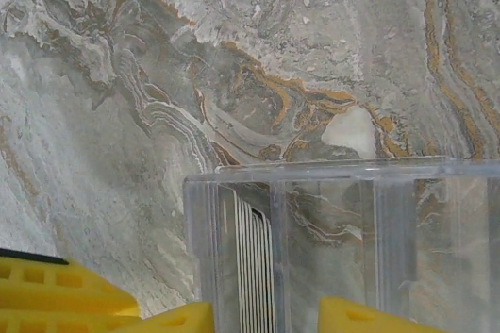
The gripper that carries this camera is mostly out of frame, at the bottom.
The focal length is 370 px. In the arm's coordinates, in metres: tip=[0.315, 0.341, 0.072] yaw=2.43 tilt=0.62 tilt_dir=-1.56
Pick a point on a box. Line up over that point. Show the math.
Box: pixel (444, 243)
Spot straight below the gripper: (326, 269)
Error right in the image ≈ 0.042 m
Error up in the image ≈ 0.012 m
Image right, in the arm's axes = (cos(yaw), sin(yaw)) = (cos(2.43), sin(2.43)) = (-0.757, 0.653)
Image up, in the arm's axes = (-sin(yaw), cos(yaw)) = (-0.653, -0.757)
Move = error right × image right + error up × image up = 0.042 × (-0.757, 0.653) + 0.012 × (-0.653, -0.757) = (-0.040, 0.018) m
Goal = tip + move = (0.315, 0.341) + (-0.040, 0.018) = (0.275, 0.359) m
Length of the move = √((-0.040)² + 0.018²) = 0.044 m
Lined up before moving (within 0.02 m)? 0.044 ≥ 0.02, so no
